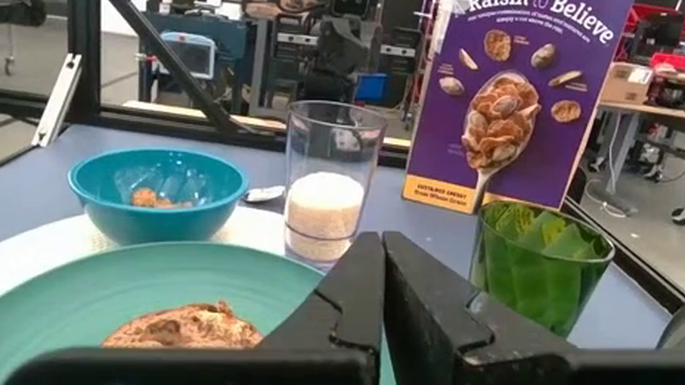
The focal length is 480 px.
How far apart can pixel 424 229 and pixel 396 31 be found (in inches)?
9.68

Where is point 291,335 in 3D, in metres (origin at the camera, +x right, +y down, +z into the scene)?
(-0.007, 0.018, 0.062)

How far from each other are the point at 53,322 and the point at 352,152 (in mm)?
233

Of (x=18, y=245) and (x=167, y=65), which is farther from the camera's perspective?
(x=167, y=65)

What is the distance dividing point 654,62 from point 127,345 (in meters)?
4.17

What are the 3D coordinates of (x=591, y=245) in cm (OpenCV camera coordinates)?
(17.5, 3.7, 34.1)

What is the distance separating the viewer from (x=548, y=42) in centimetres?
53.0

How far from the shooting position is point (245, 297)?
0.36 meters

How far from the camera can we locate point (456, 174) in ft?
2.01

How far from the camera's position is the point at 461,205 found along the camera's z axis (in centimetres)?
62.5

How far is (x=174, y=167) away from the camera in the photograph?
483 millimetres

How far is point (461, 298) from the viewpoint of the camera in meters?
0.07

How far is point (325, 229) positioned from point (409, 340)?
32.1cm

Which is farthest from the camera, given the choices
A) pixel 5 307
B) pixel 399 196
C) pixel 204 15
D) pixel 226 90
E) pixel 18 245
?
pixel 226 90

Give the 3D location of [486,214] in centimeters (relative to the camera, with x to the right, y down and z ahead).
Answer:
(10.2, 1.5, 34.4)

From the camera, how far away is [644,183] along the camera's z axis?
3.86 m

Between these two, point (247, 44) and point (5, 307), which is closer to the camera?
point (5, 307)

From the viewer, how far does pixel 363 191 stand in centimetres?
39.9

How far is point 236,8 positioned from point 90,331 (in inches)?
107.60

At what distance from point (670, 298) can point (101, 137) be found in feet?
2.37

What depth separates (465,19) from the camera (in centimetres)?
54.1

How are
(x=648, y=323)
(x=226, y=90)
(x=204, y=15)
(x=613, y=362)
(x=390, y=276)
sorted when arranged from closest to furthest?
(x=613, y=362) < (x=390, y=276) < (x=648, y=323) < (x=204, y=15) < (x=226, y=90)

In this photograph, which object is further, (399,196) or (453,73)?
(399,196)
